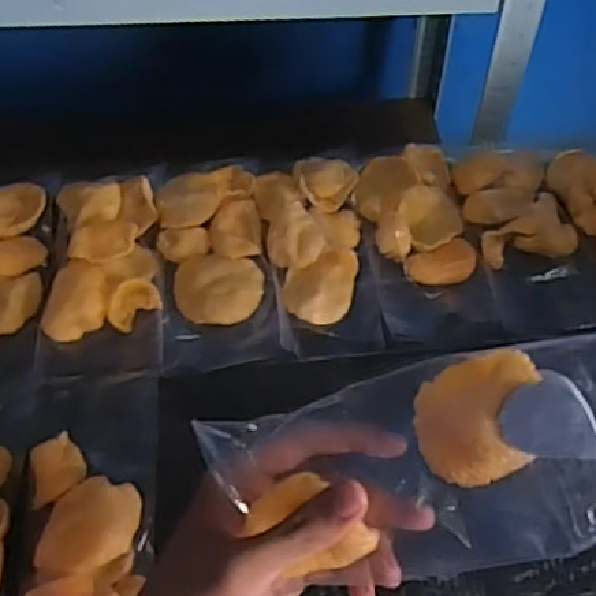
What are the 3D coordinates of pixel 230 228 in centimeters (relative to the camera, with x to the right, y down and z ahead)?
(-5.3, -5.5, 60.9)

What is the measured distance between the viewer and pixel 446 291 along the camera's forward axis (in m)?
0.576

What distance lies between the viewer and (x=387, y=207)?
0.615 meters

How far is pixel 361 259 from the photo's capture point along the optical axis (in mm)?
594

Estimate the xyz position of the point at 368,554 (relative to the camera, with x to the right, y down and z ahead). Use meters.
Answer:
(0.030, 0.110, 0.336)

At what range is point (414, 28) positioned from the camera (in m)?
1.001

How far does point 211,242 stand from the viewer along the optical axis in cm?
60.8

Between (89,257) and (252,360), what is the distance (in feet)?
0.485

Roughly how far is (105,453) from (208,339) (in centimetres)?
10.6

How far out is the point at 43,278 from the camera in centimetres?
58.8

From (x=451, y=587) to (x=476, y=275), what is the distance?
22.8 centimetres

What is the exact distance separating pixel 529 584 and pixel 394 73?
2.492 feet

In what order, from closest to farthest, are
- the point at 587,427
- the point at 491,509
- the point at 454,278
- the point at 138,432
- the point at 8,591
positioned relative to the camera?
the point at 587,427 → the point at 491,509 → the point at 8,591 → the point at 138,432 → the point at 454,278

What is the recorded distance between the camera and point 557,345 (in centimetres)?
28.9

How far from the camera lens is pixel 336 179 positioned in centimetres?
62.7

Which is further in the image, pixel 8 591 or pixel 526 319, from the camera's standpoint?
pixel 526 319

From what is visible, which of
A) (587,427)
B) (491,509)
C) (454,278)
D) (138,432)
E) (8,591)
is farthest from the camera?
(454,278)

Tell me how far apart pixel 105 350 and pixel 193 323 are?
0.217 ft

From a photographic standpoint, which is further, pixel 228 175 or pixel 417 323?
pixel 228 175

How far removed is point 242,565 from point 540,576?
0.777 ft

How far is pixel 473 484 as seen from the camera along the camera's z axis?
0.319 metres

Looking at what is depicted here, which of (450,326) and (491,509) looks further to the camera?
(450,326)

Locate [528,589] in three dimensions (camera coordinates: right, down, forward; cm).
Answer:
(13.8, 17.4, 46.4)
